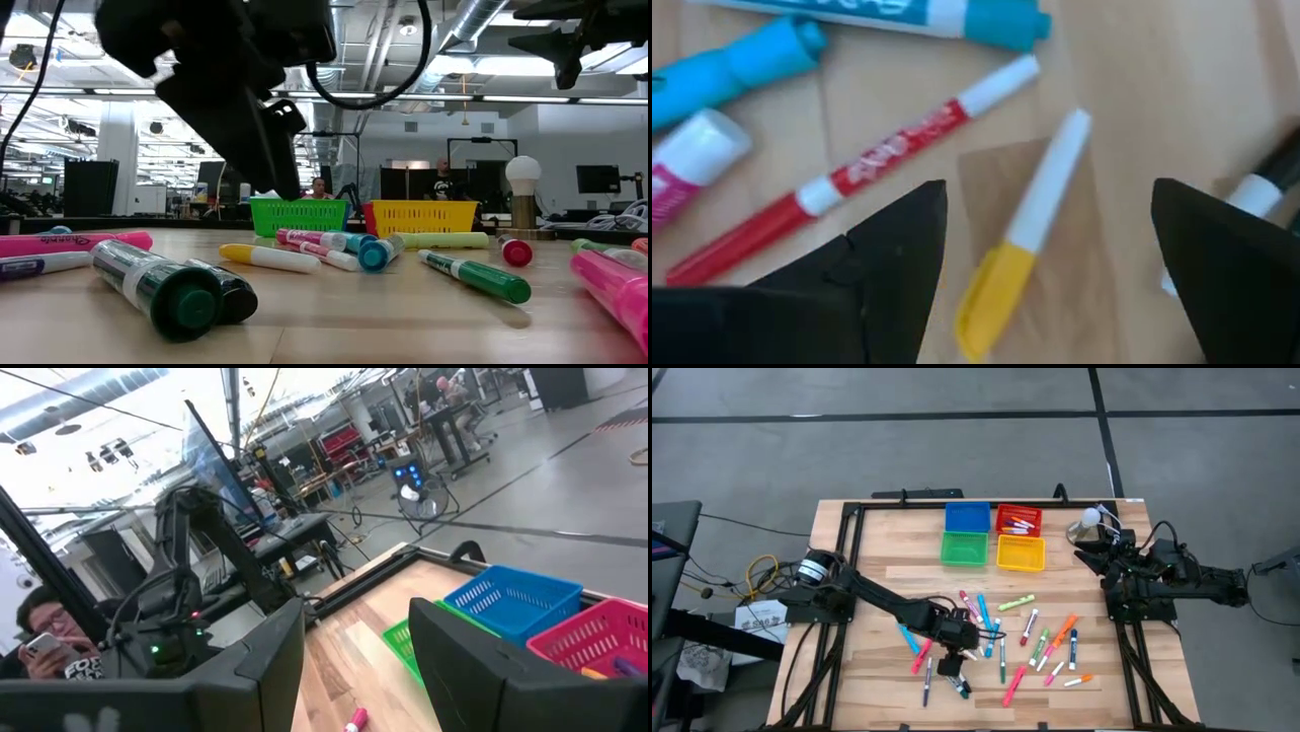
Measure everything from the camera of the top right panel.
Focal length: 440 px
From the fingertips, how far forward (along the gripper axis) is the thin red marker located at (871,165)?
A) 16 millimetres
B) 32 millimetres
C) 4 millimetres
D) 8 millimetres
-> B)
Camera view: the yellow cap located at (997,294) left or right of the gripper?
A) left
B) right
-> A)
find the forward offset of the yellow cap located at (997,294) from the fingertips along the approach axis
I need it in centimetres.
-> 1.5 centimetres
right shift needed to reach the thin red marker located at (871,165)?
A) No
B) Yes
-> A)
